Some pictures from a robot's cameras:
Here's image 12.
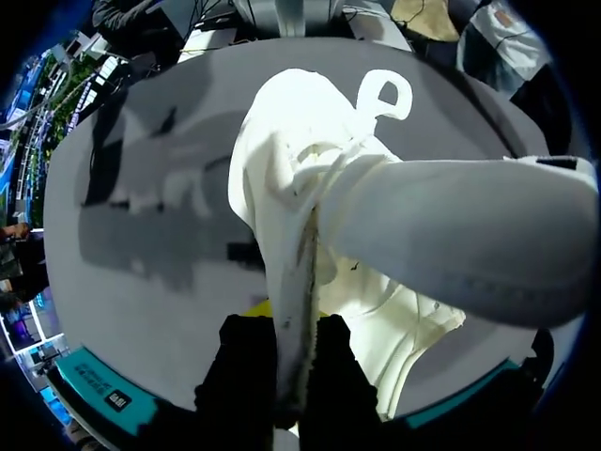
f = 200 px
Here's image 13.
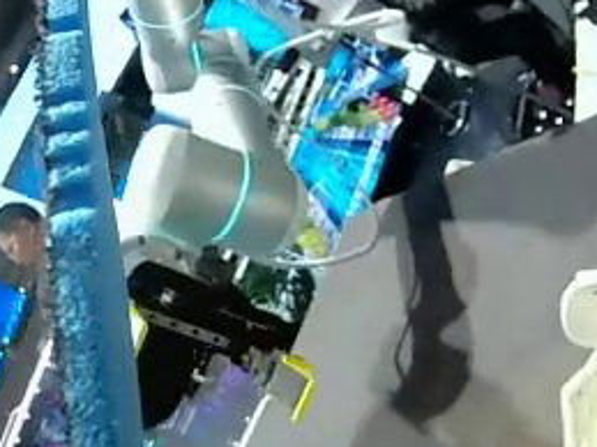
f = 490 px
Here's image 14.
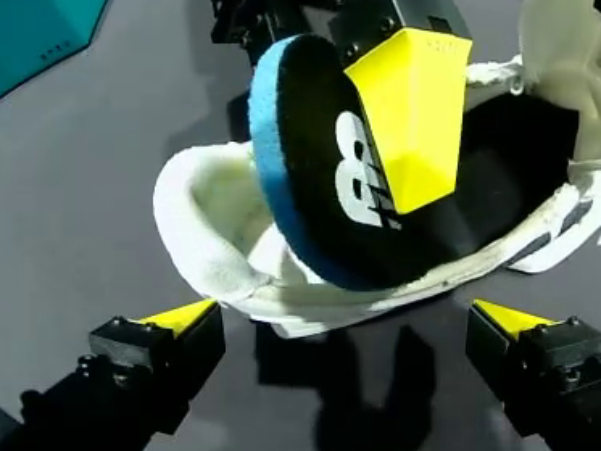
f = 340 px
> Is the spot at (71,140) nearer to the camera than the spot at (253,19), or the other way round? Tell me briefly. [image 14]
The spot at (253,19) sits closer.
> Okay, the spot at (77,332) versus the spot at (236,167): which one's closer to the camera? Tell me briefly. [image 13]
the spot at (77,332)
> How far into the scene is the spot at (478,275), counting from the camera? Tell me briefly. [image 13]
Its depth is about 55.1 cm.
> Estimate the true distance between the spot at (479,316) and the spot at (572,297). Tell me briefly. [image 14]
Best guess: 13.8 cm.
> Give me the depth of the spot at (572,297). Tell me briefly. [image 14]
The spot at (572,297) sits about 16.3 cm away.
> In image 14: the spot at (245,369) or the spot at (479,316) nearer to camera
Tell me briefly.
The spot at (479,316).
